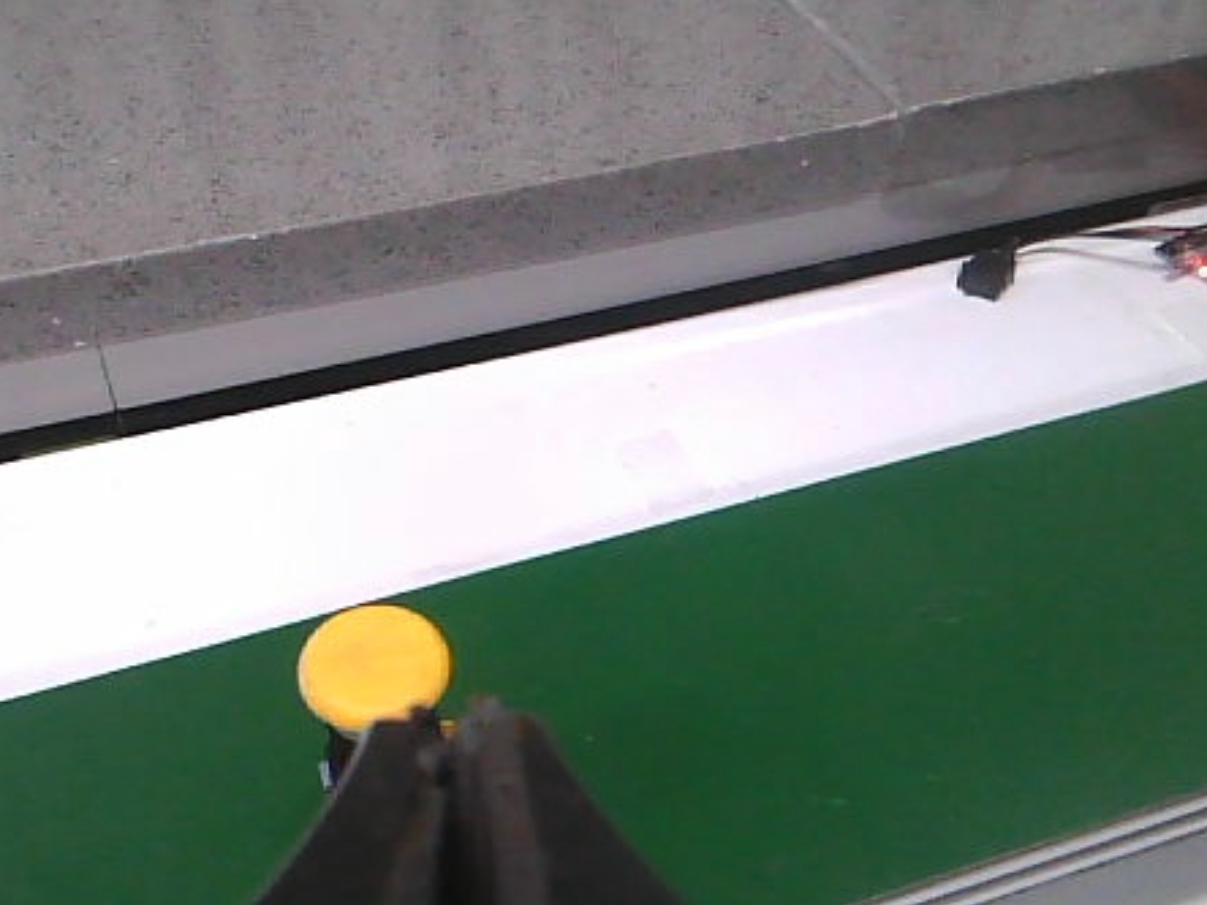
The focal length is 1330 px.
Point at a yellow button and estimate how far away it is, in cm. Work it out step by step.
Position in the image: (379, 661)
Opposite edges: (299, 687), (444, 642)
Apparent size = √((444 − 299)² + (687 − 642)²) = 152 px
Actual size ≈ 2.9 cm
Distance from the camera = focal length × actual size ÷ apparent size = 1330 × 2.9 ÷ 152 = 25.4 cm
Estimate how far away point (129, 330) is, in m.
0.568
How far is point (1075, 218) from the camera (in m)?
0.692
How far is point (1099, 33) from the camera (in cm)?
64.0
